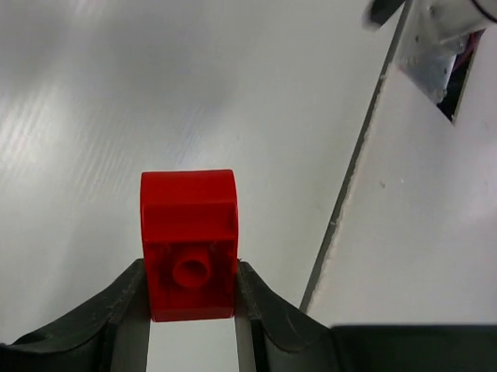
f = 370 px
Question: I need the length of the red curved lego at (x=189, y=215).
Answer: About 56 mm

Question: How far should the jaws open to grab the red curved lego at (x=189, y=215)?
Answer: About 31 mm

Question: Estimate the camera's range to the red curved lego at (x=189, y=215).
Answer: About 120 mm

